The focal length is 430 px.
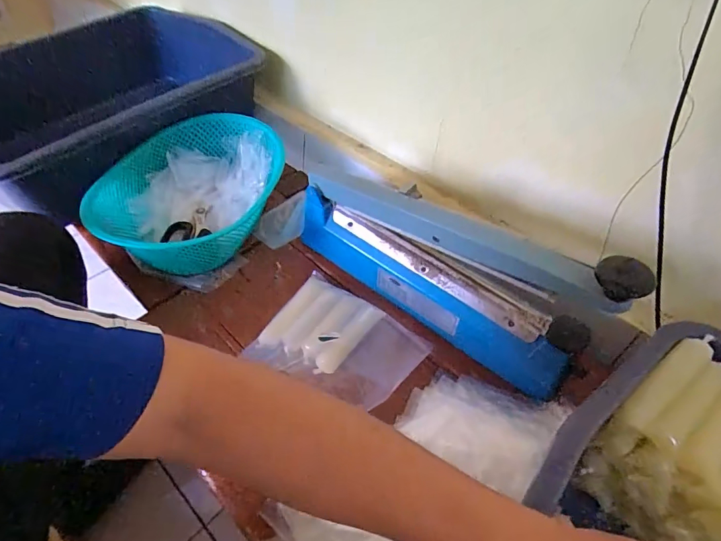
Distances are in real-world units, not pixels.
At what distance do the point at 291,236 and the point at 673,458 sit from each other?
511mm

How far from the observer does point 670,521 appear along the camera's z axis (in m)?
0.37

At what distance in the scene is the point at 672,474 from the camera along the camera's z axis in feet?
1.16

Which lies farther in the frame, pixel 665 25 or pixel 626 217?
pixel 626 217

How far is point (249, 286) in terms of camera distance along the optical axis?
612mm

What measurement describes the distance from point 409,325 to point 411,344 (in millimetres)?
33

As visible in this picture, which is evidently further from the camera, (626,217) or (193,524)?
(193,524)

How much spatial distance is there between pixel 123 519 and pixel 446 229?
648 millimetres

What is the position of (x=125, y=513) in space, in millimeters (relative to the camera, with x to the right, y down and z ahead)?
(-358, 370, 658)

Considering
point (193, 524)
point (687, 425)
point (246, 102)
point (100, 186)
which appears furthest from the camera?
point (246, 102)

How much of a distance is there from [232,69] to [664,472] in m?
0.83

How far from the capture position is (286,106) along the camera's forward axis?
0.81 metres

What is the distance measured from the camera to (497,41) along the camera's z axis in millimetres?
439

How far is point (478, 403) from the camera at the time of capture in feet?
1.57

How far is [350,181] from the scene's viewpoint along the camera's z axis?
56.6 cm

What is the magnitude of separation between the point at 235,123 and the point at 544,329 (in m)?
0.56

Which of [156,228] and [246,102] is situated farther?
[246,102]

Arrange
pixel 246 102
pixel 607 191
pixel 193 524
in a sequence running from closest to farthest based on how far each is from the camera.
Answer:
pixel 607 191 → pixel 193 524 → pixel 246 102

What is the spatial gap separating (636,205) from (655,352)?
0.19 metres

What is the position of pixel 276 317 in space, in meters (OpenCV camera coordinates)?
(-0.109, 0.062, 0.563)

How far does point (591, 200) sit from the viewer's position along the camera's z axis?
528 mm

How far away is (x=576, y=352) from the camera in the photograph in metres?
0.46

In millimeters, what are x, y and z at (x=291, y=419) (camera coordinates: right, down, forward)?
(-44, 95, 274)
